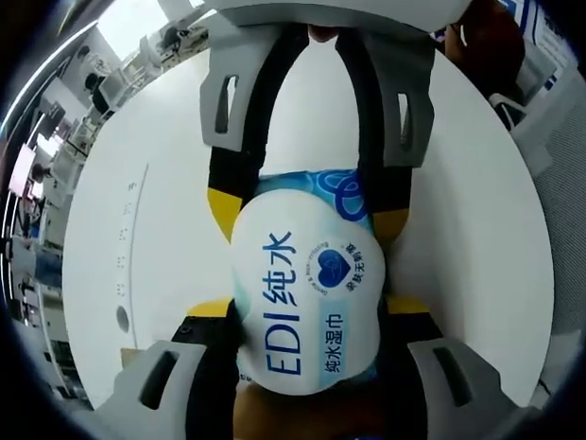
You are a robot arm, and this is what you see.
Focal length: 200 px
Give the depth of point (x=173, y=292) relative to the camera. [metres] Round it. It's roughly 0.18m from the lens.
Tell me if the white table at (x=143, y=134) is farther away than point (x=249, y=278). Yes
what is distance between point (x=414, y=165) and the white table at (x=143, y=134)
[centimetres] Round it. Estimated: 46cm.
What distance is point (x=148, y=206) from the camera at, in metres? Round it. Point (x=148, y=206) sits about 0.23m away.
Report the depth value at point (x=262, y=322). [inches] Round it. Maybe 3in.
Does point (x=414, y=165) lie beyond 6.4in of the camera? No
